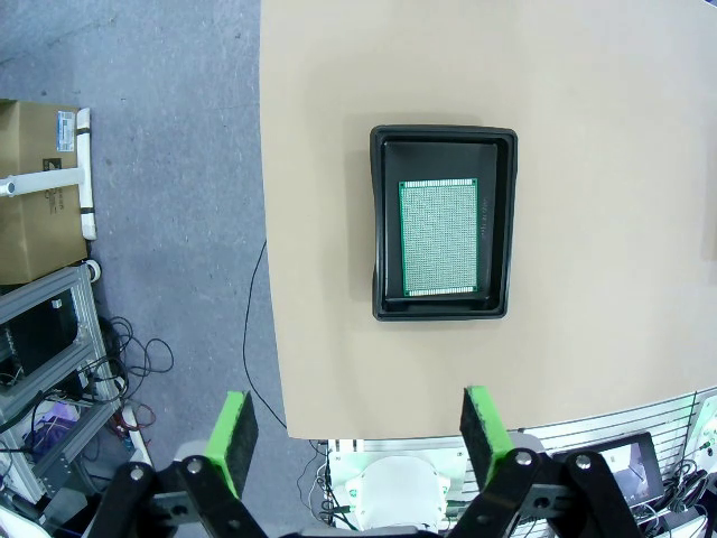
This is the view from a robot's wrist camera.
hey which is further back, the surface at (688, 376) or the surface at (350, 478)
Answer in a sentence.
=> Looking at the surface at (688, 376) and the surface at (350, 478), the one further back is the surface at (350, 478).
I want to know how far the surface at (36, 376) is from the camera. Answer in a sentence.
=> In this image, the depth of the surface at (36, 376) is roughly 94.1 centimeters.
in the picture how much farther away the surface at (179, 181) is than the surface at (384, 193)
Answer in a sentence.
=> The front-to-back separation from the surface at (384, 193) back to the surface at (179, 181) is 83.4 centimeters.
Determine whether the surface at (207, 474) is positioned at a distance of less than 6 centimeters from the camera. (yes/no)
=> No.
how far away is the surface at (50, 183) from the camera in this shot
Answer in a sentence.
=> The distance between the lens and the surface at (50, 183) is 102.1 centimeters.
